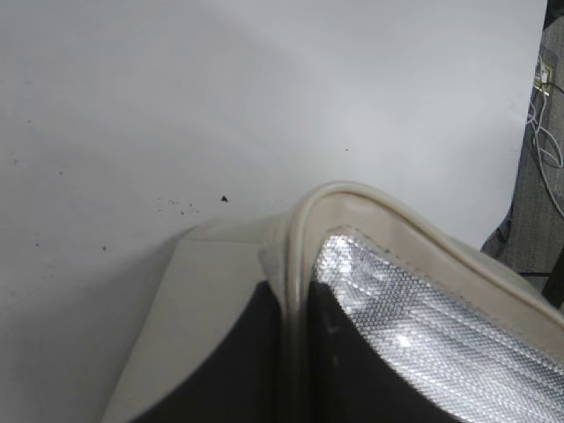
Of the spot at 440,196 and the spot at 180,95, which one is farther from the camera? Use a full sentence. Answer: Ranking the spot at 180,95 and the spot at 440,196 by depth, the farther comes out as the spot at 440,196.
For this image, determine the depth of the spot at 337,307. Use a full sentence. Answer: Seen from the camera, the spot at 337,307 lies at a depth of 100 millimeters.
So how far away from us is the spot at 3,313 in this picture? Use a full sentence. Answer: The spot at 3,313 has a depth from the camera of 204 millimeters.
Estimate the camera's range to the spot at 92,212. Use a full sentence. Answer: The camera is separated from the spot at 92,212 by 223 millimeters.
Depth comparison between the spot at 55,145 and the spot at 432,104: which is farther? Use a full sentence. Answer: Of the pair the spot at 55,145 and the spot at 432,104, the one farther out is the spot at 432,104.
